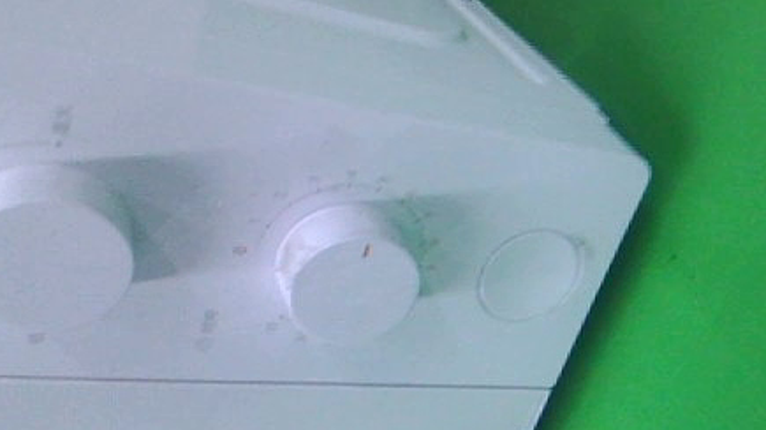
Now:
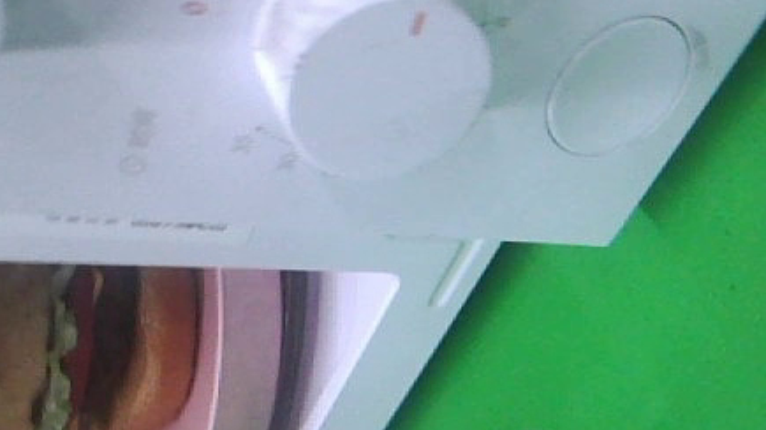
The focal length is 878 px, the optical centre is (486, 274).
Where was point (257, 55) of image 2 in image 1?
[277, 274]
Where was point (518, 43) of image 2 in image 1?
[449, 253]
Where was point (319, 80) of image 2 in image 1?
[311, 287]
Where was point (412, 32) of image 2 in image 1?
[364, 256]
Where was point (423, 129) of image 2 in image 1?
[381, 312]
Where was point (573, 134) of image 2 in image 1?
[502, 308]
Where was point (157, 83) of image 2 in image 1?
[219, 294]
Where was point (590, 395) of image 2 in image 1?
out of view
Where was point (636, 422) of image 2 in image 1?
out of view
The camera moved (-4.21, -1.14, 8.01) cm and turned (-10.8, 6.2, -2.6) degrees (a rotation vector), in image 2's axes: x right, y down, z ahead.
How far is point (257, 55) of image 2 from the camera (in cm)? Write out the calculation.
In image 1: (277, 274)
Lens distortion: small
Corrected for the turn = (277, 274) rotated by (10.8, -6.2, 2.6) degrees = (172, 91)
Parallax in x = 172 - 257 = -85 px
Pixels from centre = 172 - 486 = -314 px
Depth = (focal length × move right - pixels from centre × move ahead) / parallax = (878 × (-4.21) - (-314) × 8.01) / (-85) = (-3696.38 - (-2515.14)) / (-85) = -1181.24 / (-85) = 13.9 cm
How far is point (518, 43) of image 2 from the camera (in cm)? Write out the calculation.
In image 1: (449, 253)
Lens distortion: small
Corrected for the turn = (449, 253) rotated by (10.8, -6.2, 2.6) degrees = (356, 79)
Parallax in x = 356 - 518 = -162 px
Pixels from centre = 356 - 486 = -130 px
Depth = (focal length × move right - pixels from centre × move ahead) / parallax = (878 × (-4.21) - (-130) × 8.01) / (-162) = (-3696.38 - (-1041.3)) / (-162) = -2655.08 / (-162) = 16.4 cm
